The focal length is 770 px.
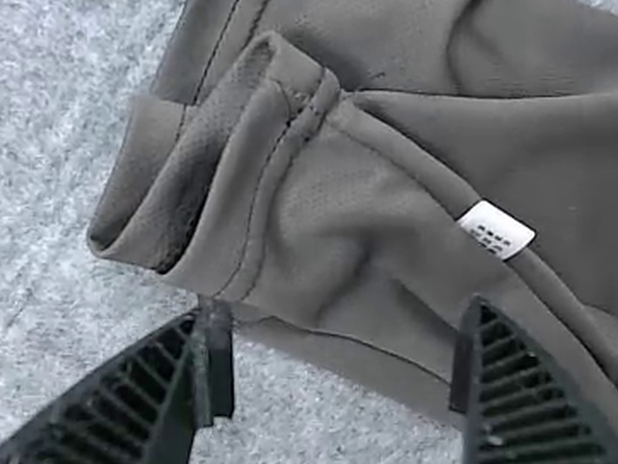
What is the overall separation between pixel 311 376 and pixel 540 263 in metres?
0.072

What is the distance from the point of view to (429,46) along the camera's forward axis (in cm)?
18.1

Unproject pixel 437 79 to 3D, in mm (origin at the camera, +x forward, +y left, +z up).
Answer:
(183, -30, 36)

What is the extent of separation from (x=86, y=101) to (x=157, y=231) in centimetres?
4.3

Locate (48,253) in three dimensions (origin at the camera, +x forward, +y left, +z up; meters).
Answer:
(0.205, 0.070, -0.006)

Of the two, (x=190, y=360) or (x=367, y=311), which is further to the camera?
(x=367, y=311)

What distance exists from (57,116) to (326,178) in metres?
0.073

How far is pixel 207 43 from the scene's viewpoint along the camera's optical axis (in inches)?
7.37

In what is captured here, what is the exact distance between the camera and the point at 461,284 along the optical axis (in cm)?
18.8

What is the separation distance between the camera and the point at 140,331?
215 millimetres

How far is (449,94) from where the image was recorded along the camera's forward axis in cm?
18.5

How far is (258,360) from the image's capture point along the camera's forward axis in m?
0.221

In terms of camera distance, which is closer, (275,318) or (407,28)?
(407,28)

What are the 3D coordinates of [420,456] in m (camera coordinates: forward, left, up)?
(0.236, -0.033, -0.066)

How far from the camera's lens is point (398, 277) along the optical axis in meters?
0.190

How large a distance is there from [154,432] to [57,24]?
0.411ft

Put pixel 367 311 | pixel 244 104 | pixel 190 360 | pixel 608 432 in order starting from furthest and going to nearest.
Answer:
pixel 367 311 → pixel 244 104 → pixel 190 360 → pixel 608 432

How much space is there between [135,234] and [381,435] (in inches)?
3.93

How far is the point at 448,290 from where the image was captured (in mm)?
190

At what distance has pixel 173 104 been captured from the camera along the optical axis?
185 mm

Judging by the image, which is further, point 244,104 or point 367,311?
point 367,311

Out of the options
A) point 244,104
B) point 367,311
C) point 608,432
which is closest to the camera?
point 608,432

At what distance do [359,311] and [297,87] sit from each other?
0.201 feet
